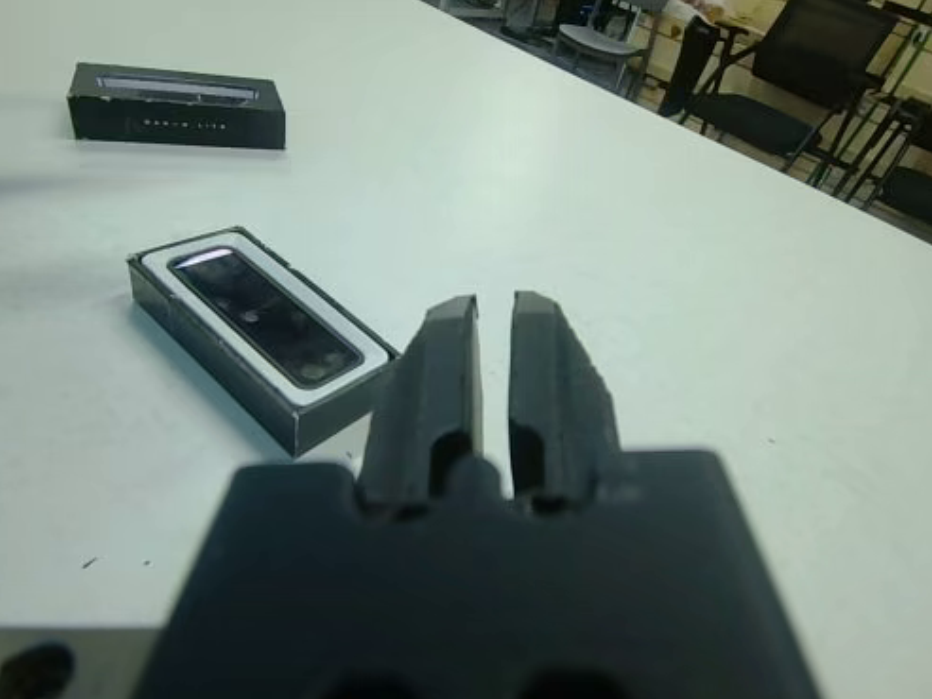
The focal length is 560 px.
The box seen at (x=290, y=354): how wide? 5.2 cm.
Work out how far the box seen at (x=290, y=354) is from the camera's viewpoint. 20.1 cm.
